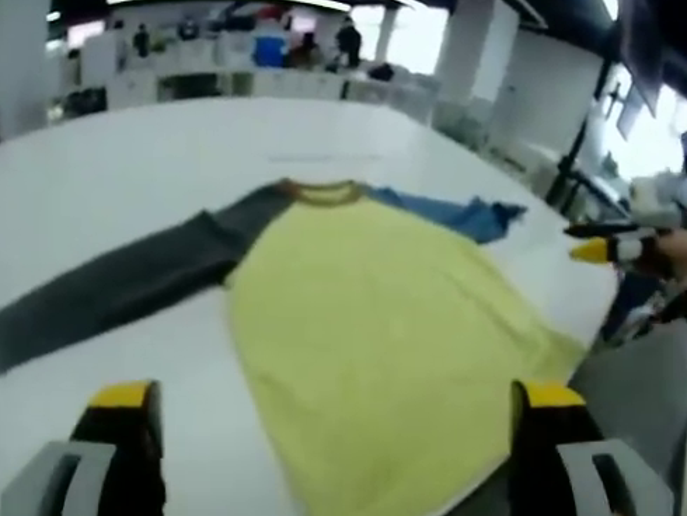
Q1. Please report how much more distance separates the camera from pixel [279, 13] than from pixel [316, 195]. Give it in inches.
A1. 190.9

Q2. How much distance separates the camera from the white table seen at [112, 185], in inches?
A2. 14.6

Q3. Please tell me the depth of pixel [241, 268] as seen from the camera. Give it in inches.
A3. 11.5

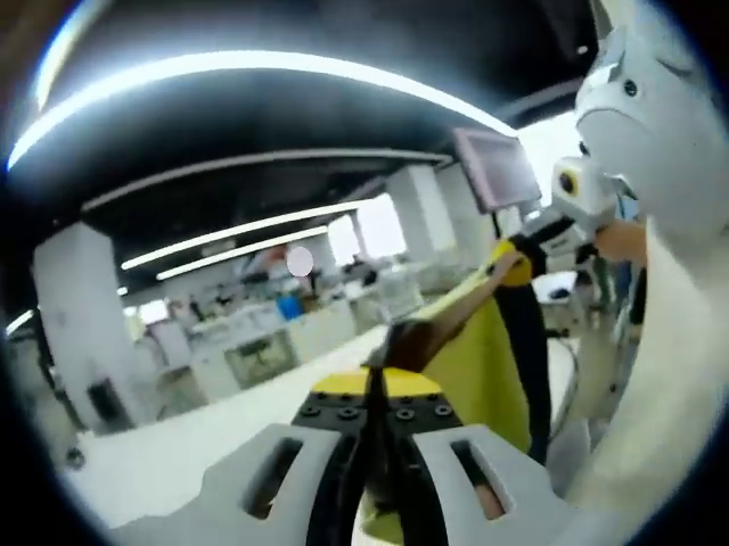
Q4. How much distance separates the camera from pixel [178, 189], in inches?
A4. 94.1

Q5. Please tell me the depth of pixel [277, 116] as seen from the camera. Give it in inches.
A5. 85.9

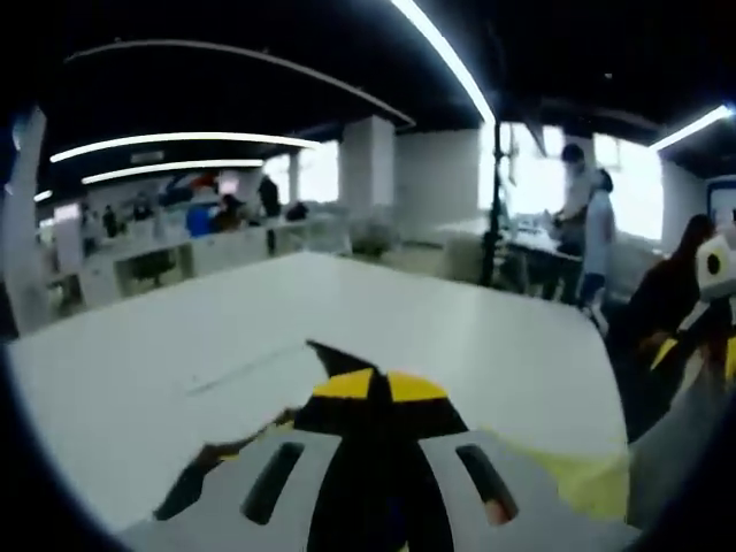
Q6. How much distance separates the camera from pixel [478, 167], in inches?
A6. 162.7

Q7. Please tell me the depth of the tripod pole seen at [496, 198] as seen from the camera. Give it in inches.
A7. 30.9

